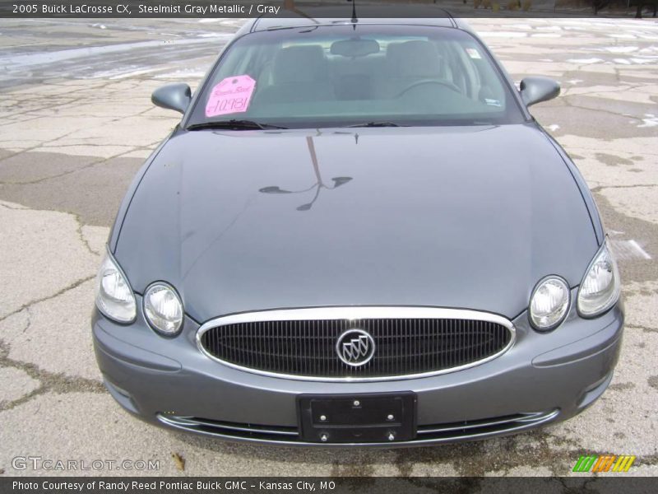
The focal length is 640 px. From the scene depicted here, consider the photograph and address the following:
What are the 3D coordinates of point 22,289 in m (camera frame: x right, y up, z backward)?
(-1.70, -0.23, -3.56)

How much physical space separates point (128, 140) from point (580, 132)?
15.9ft

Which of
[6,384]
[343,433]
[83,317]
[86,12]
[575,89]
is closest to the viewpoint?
[343,433]

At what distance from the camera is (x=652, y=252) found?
3.86m

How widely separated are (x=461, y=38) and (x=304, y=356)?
2.34 metres

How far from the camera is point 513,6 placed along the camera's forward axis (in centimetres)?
3925

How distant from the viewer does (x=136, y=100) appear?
9.24 metres

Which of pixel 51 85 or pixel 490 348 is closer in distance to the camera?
pixel 490 348

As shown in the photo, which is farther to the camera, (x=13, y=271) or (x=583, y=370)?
(x=13, y=271)

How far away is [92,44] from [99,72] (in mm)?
5238

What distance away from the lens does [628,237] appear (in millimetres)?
4074

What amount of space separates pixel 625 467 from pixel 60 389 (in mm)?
2187

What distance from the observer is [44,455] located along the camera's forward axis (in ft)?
7.53

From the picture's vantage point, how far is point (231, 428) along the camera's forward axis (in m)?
1.97

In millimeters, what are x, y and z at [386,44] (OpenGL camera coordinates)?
(304, 1078, -3412)

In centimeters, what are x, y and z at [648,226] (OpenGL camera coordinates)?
(212, 14, -425)

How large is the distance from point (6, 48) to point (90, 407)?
15443 mm

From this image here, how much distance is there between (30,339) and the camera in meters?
3.04

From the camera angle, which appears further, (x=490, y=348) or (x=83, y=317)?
(x=83, y=317)

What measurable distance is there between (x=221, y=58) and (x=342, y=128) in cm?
97

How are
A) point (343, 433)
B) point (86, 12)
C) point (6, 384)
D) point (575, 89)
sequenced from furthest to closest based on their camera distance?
point (86, 12) → point (575, 89) → point (6, 384) → point (343, 433)

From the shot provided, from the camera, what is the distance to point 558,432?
2359 mm

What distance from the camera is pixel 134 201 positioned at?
2410mm
